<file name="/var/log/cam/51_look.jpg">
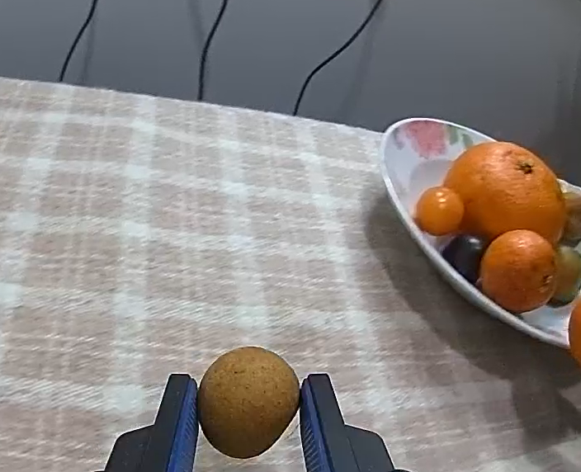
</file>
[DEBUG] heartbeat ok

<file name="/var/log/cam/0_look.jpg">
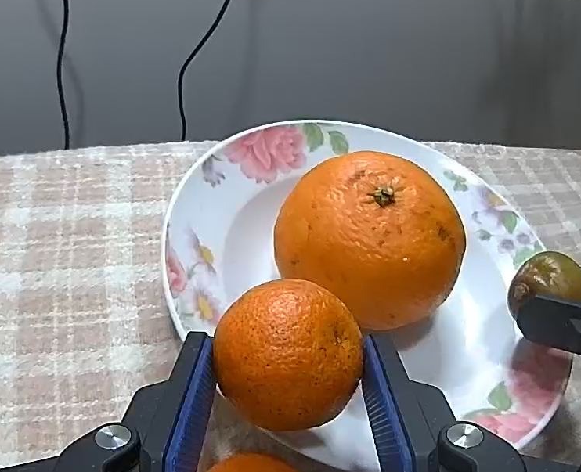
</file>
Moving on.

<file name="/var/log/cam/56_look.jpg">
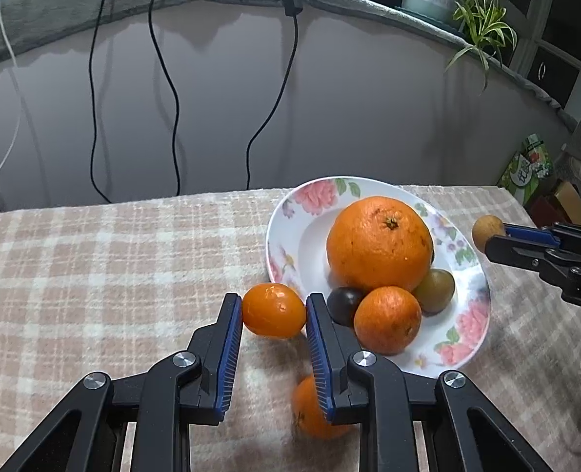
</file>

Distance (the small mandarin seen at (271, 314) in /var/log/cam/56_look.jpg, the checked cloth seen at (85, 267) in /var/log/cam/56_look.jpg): 148 mm.
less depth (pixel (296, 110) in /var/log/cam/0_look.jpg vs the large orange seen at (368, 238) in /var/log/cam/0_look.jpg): The large orange seen at (368, 238) in /var/log/cam/0_look.jpg.
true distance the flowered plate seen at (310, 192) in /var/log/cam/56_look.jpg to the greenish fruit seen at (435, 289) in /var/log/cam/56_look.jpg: 120 mm.
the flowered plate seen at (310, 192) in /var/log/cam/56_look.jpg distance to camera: 234 mm.
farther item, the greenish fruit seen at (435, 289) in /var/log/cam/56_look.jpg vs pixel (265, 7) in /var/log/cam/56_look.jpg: Pixel (265, 7) in /var/log/cam/56_look.jpg.
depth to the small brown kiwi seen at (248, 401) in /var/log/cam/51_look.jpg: 106 mm.
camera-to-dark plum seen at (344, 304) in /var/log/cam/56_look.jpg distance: 175 mm.
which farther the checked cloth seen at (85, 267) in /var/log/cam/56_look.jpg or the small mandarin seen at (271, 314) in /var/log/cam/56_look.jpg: The checked cloth.
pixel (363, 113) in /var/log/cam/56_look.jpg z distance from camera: 447 mm.
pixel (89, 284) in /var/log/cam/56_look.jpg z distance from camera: 167 mm.
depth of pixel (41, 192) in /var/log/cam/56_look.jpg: 346 mm.
